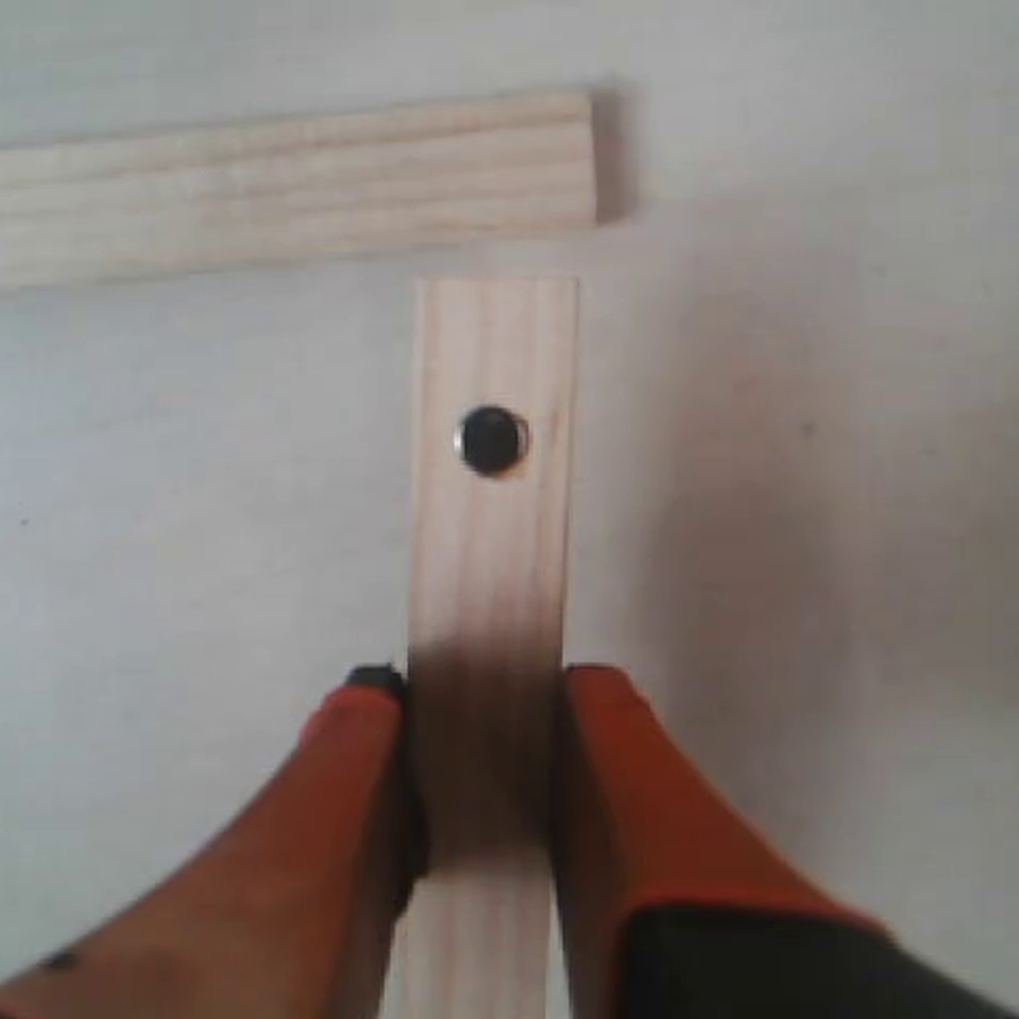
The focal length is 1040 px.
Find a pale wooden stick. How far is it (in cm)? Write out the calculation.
Location: (502, 168)
Edges: (195, 129), (210, 268)
Span in the image = sqrt((210 - 195)**2 + (268 - 129)**2) = 140 px
Actual span ~ 1.7 cm
Depth = focal length * actual span / span in the image = 1040 * 1.7 / 140 = 12.6 cm
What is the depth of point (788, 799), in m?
0.151
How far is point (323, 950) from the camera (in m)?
0.064
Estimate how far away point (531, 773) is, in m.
0.092
